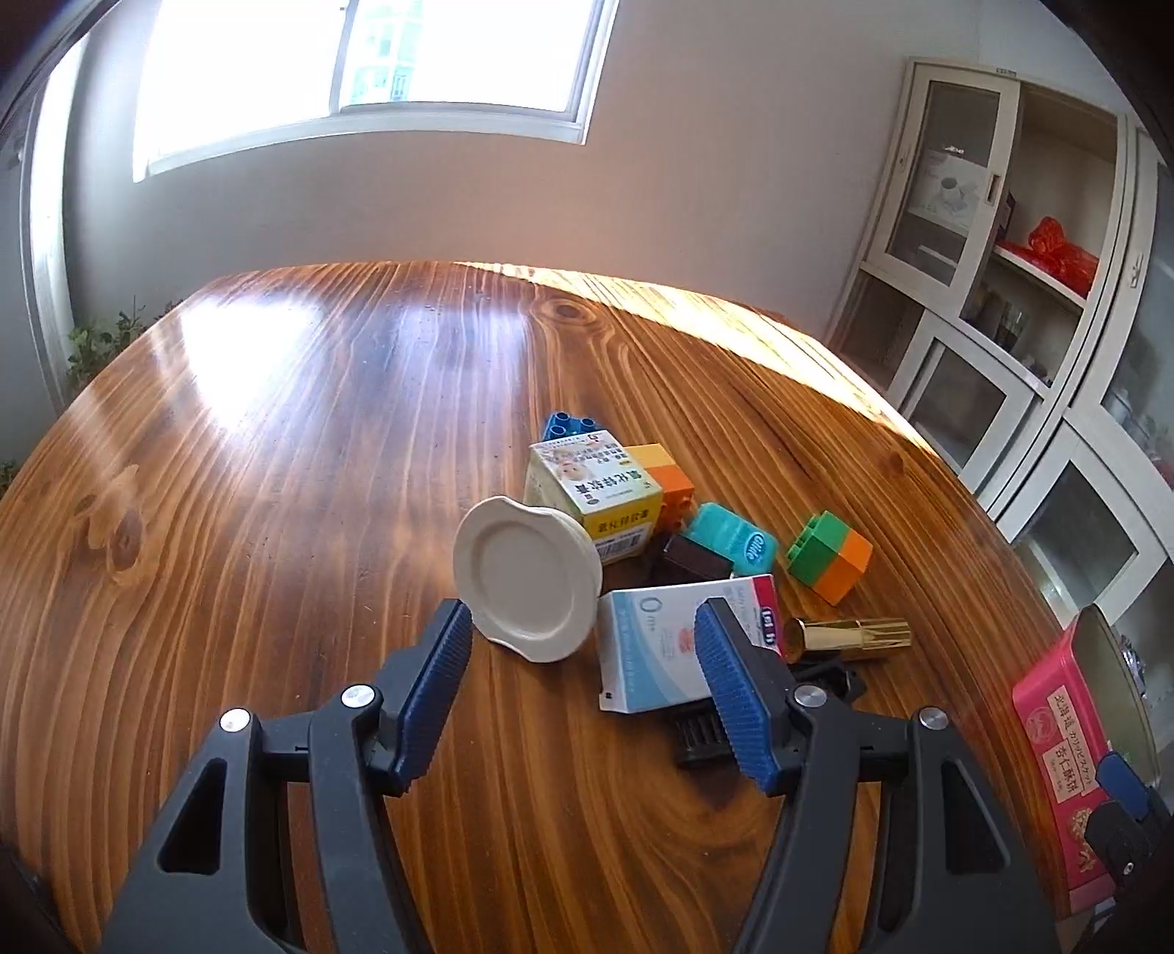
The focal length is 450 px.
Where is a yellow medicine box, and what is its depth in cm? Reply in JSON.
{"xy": [599, 495], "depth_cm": 19.1}
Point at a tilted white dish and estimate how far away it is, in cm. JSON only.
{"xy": [523, 580], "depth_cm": 16.9}
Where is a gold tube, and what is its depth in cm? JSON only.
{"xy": [852, 635], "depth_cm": 18.5}
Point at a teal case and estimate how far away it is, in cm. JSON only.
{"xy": [727, 539], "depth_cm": 22.6}
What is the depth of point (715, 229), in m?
1.071
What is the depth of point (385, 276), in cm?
49.9
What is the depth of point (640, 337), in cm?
46.1
